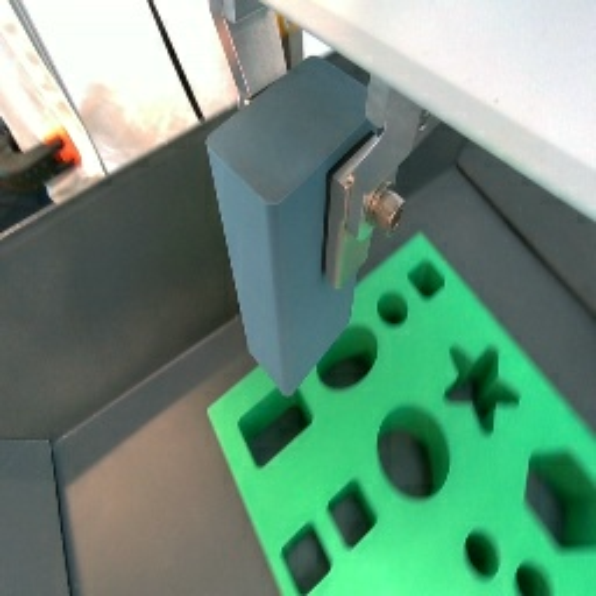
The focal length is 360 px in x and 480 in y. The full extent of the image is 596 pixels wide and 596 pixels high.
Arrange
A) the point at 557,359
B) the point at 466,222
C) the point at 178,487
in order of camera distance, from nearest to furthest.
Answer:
the point at 178,487, the point at 557,359, the point at 466,222

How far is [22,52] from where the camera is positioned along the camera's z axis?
23.8 cm

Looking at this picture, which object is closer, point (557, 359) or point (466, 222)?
point (557, 359)

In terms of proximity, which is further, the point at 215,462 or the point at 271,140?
the point at 215,462

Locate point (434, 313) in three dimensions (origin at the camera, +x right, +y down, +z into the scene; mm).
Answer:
(122, 10, 310)

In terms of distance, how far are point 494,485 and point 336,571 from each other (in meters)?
0.120

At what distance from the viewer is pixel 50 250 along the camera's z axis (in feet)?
0.883

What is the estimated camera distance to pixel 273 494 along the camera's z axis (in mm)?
262

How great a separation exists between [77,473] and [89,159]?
0.209 metres

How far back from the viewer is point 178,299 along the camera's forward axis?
13.30 inches

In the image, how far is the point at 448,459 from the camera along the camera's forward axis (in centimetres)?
26.6

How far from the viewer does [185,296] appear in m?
0.340

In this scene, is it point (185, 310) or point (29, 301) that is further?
point (185, 310)

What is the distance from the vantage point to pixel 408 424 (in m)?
0.308

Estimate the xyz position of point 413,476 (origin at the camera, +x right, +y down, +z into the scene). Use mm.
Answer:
(103, 113, 304)

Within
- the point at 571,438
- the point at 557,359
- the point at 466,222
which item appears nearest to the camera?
the point at 571,438

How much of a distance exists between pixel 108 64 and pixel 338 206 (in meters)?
0.277

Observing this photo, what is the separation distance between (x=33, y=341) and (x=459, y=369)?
13.93 inches

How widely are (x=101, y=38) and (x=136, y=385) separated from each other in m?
0.231

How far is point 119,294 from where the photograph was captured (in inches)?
12.16

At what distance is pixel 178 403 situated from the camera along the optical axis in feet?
1.136

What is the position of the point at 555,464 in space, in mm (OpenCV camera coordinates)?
(203, 96, 277)

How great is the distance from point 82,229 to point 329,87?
229 millimetres
